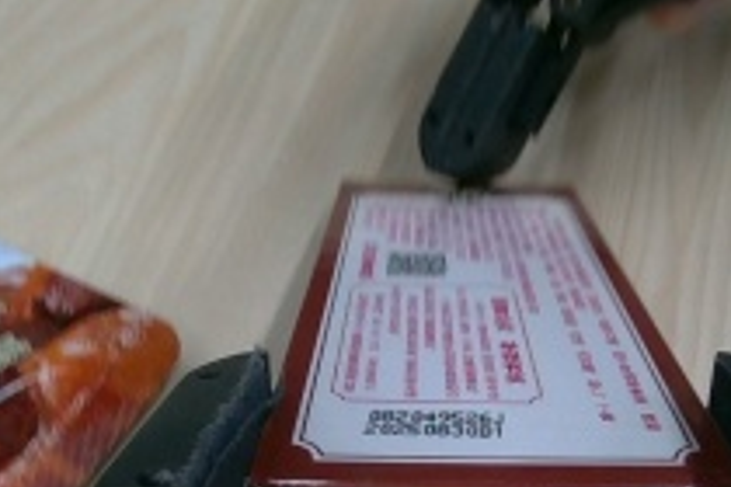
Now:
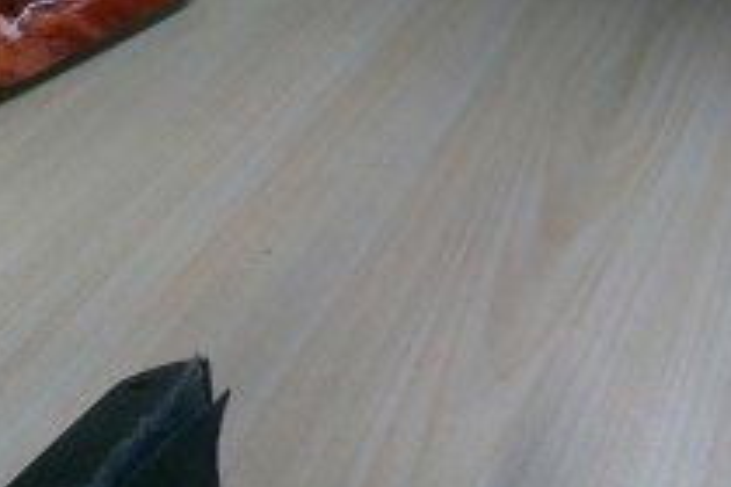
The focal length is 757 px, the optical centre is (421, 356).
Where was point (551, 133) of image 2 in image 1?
hidden
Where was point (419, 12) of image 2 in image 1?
hidden
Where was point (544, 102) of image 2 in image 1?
hidden
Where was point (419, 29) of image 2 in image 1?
hidden
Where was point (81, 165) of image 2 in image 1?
out of view
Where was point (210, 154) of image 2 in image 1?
out of view
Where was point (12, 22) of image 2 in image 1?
out of view
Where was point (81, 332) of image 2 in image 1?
out of view
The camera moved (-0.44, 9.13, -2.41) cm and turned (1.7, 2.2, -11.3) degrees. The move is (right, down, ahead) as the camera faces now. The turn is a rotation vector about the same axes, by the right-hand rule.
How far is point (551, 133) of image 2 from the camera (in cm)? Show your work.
Same point in image 1: hidden, so can't triangulate
Depth by eye ~ 20.2 cm
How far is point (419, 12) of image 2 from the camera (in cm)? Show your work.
Same point in image 1: hidden, so can't triangulate
Depth by eye ~ 21.9 cm
